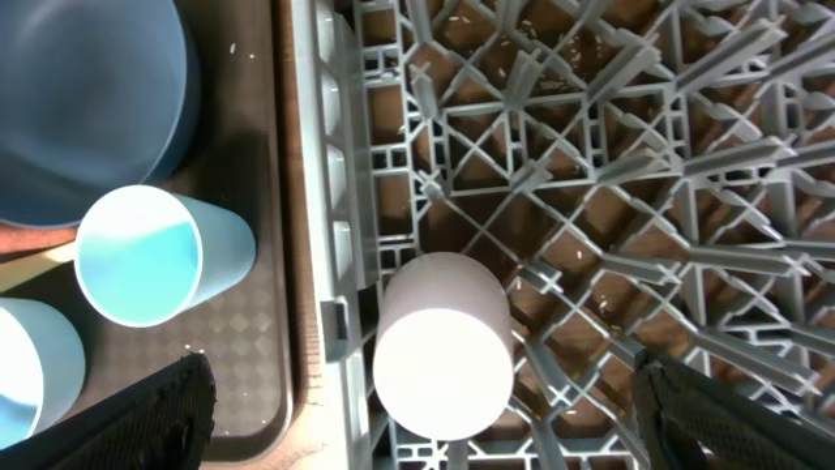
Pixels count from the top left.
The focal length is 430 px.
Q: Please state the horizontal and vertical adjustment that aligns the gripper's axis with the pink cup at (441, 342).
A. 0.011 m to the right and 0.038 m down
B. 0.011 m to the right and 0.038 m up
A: A. 0.011 m to the right and 0.038 m down
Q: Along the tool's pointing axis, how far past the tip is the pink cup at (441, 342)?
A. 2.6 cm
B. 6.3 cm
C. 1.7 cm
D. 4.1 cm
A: B. 6.3 cm
